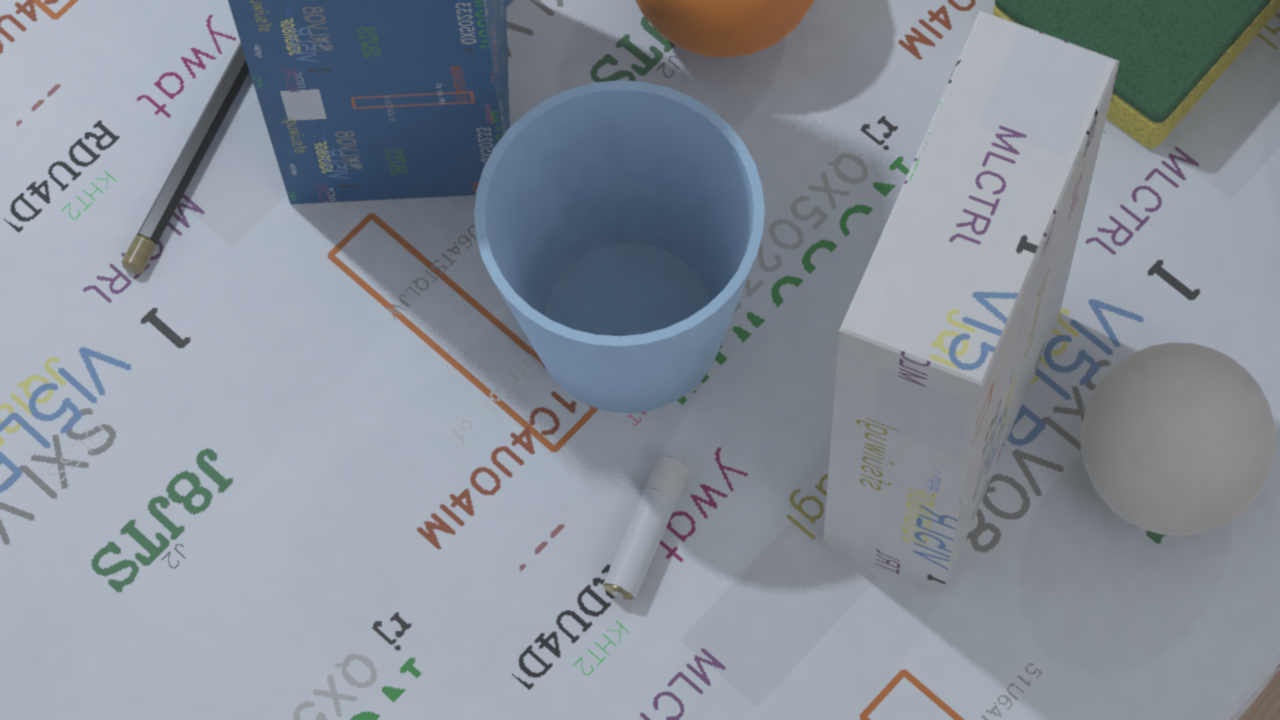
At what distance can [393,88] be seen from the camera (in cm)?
97.1

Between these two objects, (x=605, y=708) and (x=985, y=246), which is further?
(x=605, y=708)

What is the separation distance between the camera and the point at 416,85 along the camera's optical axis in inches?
38.18

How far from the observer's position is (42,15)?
1.07 meters

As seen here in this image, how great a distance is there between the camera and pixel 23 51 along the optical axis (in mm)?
1067

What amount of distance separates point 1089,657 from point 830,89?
0.660ft

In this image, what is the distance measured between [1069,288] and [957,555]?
9.7cm

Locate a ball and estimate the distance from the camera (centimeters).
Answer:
(1178, 438), 95.0 centimeters

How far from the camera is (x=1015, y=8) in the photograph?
1.03 metres

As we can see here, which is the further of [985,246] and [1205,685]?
[1205,685]

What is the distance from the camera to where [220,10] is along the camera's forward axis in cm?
107.1

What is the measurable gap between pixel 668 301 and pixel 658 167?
0.168ft

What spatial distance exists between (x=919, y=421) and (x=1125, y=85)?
0.647 ft

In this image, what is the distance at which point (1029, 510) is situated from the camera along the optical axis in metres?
1.00

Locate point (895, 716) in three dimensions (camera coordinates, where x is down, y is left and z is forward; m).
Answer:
(0.105, -0.075, 0.979)

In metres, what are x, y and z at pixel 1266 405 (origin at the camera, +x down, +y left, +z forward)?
(0.013, -0.182, 0.967)

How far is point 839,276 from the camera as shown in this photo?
103.1 cm

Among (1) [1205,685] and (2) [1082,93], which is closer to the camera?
(2) [1082,93]
